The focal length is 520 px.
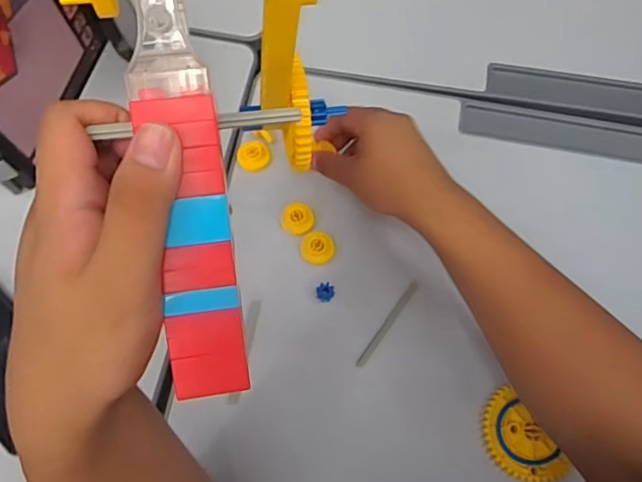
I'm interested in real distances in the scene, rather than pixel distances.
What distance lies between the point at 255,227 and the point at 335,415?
0.189m

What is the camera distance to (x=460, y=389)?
0.460 meters

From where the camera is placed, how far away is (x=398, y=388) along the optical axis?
18.27 inches

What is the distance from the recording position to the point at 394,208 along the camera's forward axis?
1.335 feet

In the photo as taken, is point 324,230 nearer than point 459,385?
No

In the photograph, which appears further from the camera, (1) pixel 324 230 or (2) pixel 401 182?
(1) pixel 324 230

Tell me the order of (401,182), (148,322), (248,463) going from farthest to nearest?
(248,463) > (401,182) > (148,322)

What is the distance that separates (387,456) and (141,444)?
24.8 centimetres

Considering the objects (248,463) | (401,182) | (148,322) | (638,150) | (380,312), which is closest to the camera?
(148,322)

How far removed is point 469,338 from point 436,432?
0.090m

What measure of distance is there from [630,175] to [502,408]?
303 mm

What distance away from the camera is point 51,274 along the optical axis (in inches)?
7.62

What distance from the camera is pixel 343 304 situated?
0.489 m

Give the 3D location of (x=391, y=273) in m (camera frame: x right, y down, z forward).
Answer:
(0.068, 0.031, 0.503)

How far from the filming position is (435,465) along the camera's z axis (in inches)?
17.18

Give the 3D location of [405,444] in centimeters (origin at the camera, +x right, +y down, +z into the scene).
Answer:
(7.3, 17.6, 44.7)

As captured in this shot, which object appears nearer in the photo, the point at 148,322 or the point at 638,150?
the point at 148,322

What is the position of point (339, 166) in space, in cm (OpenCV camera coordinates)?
(1.6, -6.3, 44.3)

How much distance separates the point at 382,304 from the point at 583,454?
7.91 inches

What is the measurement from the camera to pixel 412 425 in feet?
1.482

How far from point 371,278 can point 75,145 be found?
0.331m

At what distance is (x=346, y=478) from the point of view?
1.455 ft

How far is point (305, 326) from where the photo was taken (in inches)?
19.01
